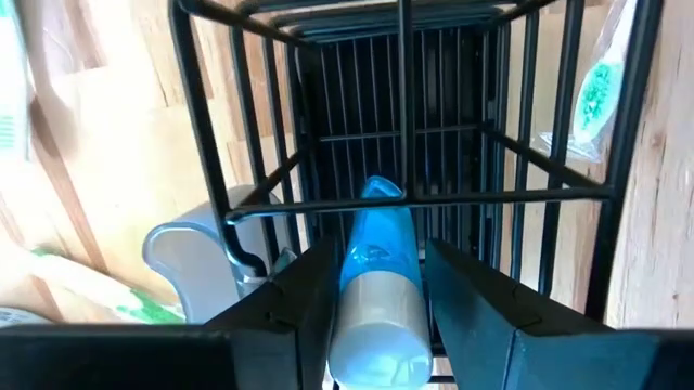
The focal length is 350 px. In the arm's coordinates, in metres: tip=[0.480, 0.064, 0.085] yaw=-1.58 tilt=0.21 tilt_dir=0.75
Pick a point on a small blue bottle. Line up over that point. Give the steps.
Small blue bottle: at (373, 283)
Where the gripper would land: (381, 259)
Offset right in the image ≈ 0.000 m
Offset up in the image ≈ 0.006 m (as if seen from straight overhead; perspective puts the point's pixel below the landing spot)
Image right, in the arm's axes = (cos(yaw), sin(yaw)) = (cos(-1.58), sin(-1.58)) = (-0.009, -1.000)
Image up, in the arm's axes = (-sin(yaw), cos(yaw)) = (1.000, -0.009)
Move = offset right * image right + offset up * image up = 0.000 * (-0.009, -1.000) + 0.006 * (1.000, -0.009) = (0.006, 0.000) m
Goal = tip + move = (0.480, 0.064) + (0.006, 0.000) = (0.486, 0.064) m
Distance to move = sqrt(0.006^2 + 0.000^2) = 0.006 m
Already lined up (within 0.02 m)? 0.006 < 0.02, so yes
